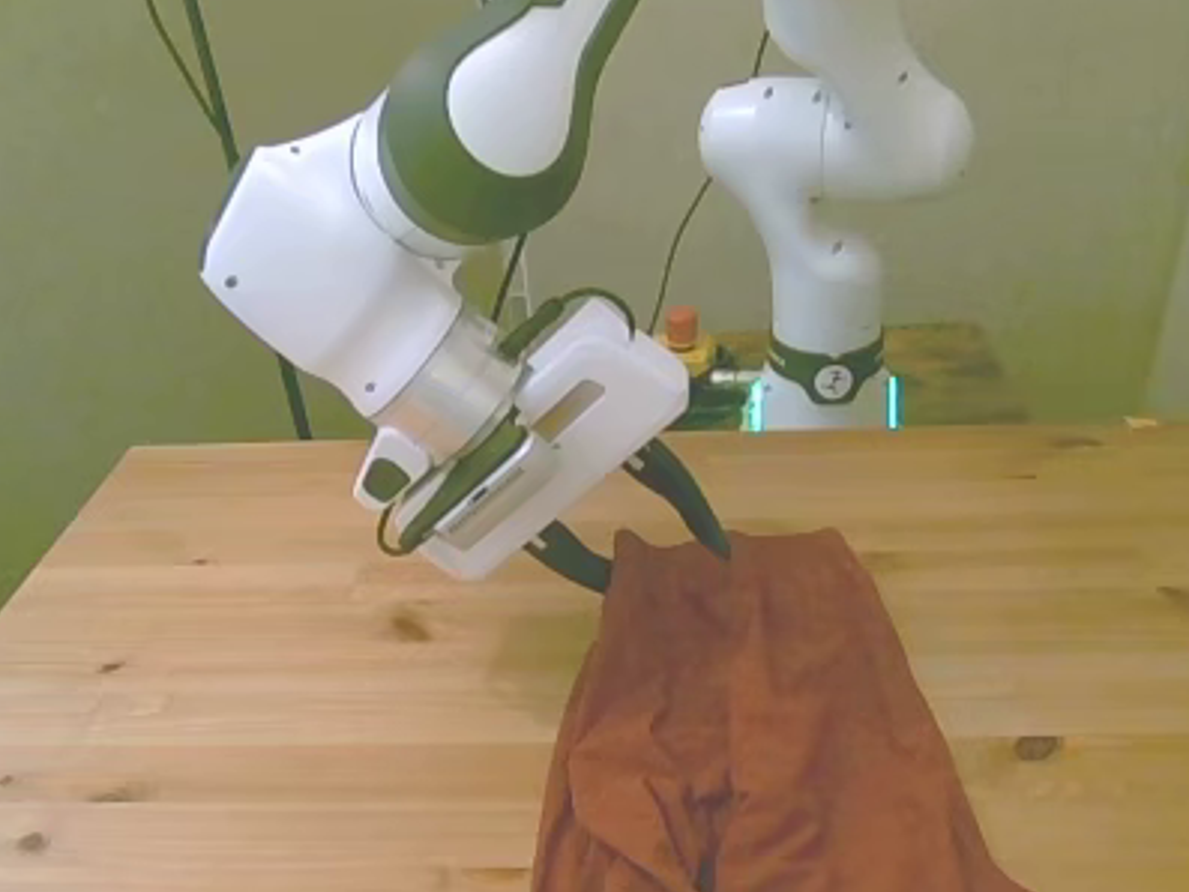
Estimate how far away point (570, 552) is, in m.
0.74
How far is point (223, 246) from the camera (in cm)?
59.3
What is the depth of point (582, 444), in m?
0.68
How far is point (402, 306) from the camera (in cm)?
62.4
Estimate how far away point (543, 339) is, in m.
0.65
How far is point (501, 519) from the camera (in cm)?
71.2
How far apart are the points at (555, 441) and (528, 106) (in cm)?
19.0
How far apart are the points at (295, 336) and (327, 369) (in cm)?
2.5
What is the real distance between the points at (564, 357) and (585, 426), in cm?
4.5
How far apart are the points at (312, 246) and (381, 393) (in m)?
0.08
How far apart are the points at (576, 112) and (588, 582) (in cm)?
29.1
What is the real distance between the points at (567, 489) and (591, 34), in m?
0.25
